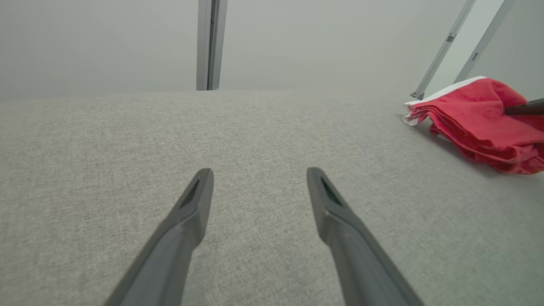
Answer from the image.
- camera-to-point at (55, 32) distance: 0.402 meters
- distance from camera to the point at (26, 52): 0.394 meters
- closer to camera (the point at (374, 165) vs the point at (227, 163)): the point at (227, 163)
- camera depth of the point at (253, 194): 0.166 meters
